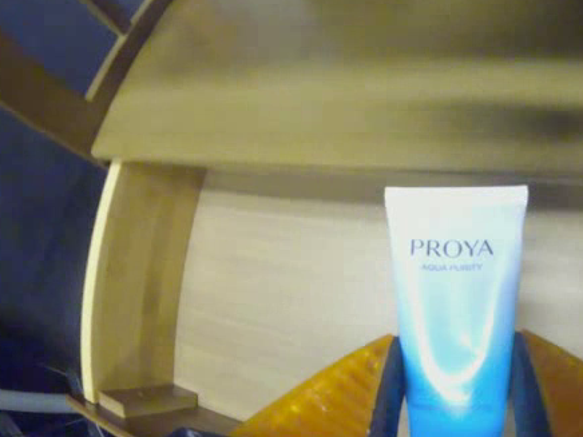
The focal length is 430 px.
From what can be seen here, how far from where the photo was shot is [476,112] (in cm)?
18.1

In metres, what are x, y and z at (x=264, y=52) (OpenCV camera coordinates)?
(-0.024, -0.115, 0.253)

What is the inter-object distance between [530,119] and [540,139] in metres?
0.01

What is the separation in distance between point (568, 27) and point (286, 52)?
0.17m

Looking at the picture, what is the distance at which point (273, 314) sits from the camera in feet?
1.11

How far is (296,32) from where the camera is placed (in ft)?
0.81

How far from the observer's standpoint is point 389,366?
126 mm

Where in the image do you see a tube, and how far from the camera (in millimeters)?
(456, 325), 118 millimeters

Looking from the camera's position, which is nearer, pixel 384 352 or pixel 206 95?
pixel 384 352

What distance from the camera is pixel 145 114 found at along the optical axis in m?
0.28

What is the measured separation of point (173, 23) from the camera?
0.31 metres

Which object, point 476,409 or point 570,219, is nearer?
point 476,409

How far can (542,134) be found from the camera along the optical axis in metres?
0.16

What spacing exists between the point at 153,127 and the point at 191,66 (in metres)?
0.06

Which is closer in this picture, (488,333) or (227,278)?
(488,333)

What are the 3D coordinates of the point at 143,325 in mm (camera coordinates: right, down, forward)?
(-134, 102, 339)

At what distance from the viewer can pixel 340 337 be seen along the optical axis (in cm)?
31.1

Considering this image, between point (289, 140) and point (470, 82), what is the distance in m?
0.10
